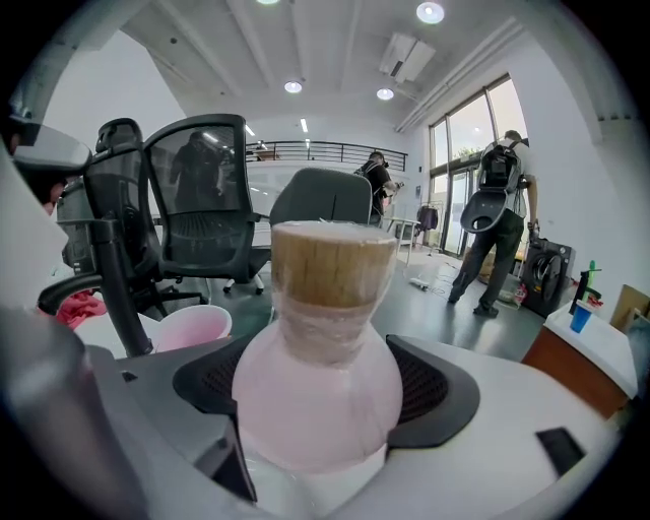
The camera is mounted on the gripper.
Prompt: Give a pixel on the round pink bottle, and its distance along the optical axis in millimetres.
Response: x=316, y=392, 59 millimetres

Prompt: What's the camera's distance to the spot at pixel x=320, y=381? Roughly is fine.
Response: 62 millimetres.

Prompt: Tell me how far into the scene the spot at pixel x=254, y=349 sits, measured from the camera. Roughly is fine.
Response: The depth is 78 millimetres.

